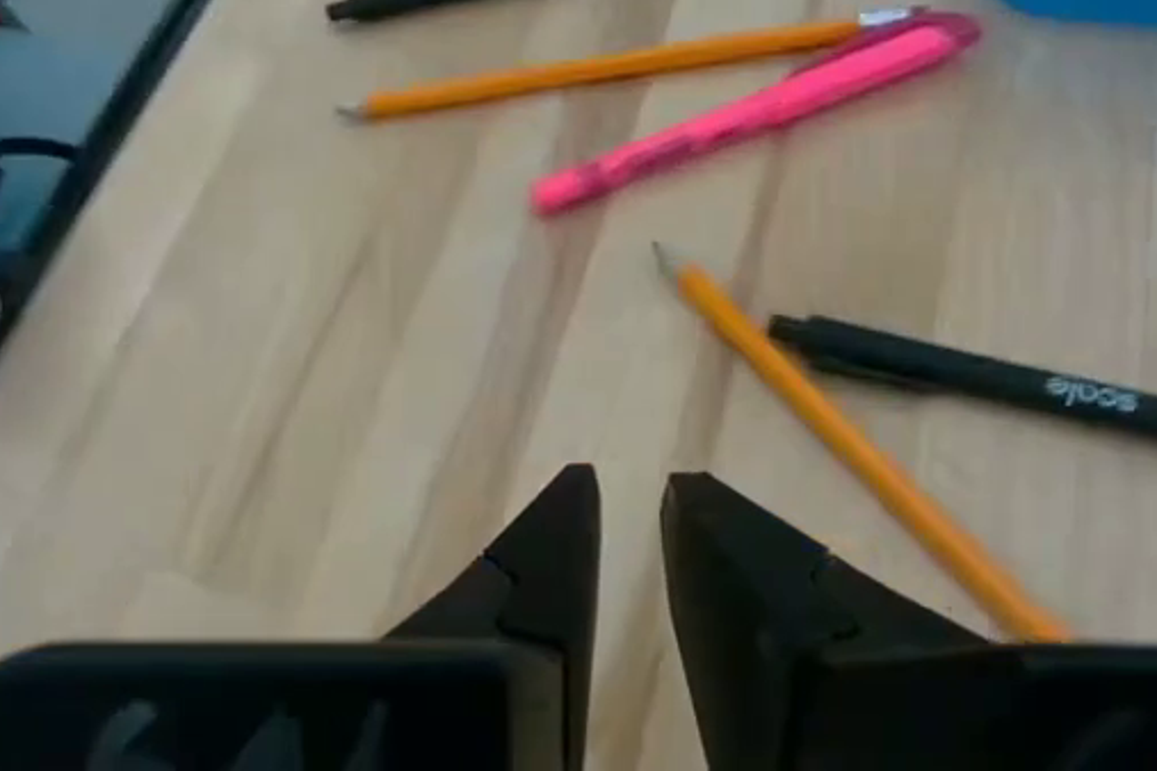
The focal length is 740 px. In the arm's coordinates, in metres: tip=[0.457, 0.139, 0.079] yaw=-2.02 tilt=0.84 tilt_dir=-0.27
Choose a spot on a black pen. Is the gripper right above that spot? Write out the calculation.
Black pen: at (840, 347)
Where the gripper would land: (662, 584)
Offset right in the picture ≈ 0.049 m
Offset up in the picture ≈ 0.056 m
Picture right, in the arm's axes = (cos(yaw), sin(yaw)) = (cos(-2.02), sin(-2.02)) = (-0.434, -0.901)
Picture up, in the arm's axes = (-sin(yaw), cos(yaw)) = (0.901, -0.434)
Move = offset right × picture right + offset up × picture up = 0.049 × (-0.434, -0.901) + 0.056 × (0.901, -0.434) = (0.029, -0.068) m
Goal = tip + move = (0.457, 0.139) + (0.029, -0.068) = (0.486, 0.071) m
Distance to move = √(0.029² + (-0.068)²) = 0.074 m
Lined up (within 0.02 m)? 0.074 ≥ 0.02, so no
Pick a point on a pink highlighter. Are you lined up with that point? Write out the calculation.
Pink highlighter: at (897, 51)
Where the gripper would land: (662, 584)
Offset right in the picture ≈ 0.078 m
Offset up in the picture ≈ 0.145 m
Picture right, in the arm's axes = (cos(yaw), sin(yaw)) = (cos(-2.02), sin(-2.02)) = (-0.434, -0.901)
Picture up, in the arm's axes = (-sin(yaw), cos(yaw)) = (0.901, -0.434)
Move = offset right × picture right + offset up × picture up = 0.078 × (-0.434, -0.901) + 0.145 × (0.901, -0.434) = (0.097, -0.133) m
Goal = tip + move = (0.457, 0.139) + (0.097, -0.133) = (0.554, 0.006) m
Distance to move = √(0.097² + (-0.133)²) = 0.165 m
Lined up (within 0.02 m)? 0.165 ≥ 0.02, so no
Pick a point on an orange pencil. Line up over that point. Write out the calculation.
Orange pencil: at (482, 87)
Where the gripper would land: (662, 584)
Offset right in the picture ≈ -0.048 m
Offset up in the picture ≈ 0.157 m
Picture right, in the arm's axes = (cos(yaw), sin(yaw)) = (cos(-2.02), sin(-2.02)) = (-0.434, -0.901)
Picture up, in the arm's axes = (-sin(yaw), cos(yaw)) = (0.901, -0.434)
Move = offset right × picture right + offset up × picture up = -0.048 × (-0.434, -0.901) + 0.157 × (0.901, -0.434) = (0.162, -0.025) m
Goal = tip + move = (0.457, 0.139) + (0.162, -0.025) = (0.619, 0.114) m
Distance to move = √(0.162² + (-0.025)²) = 0.164 m
Lined up already (within 0.02 m)? 0.164 ≥ 0.02, so no
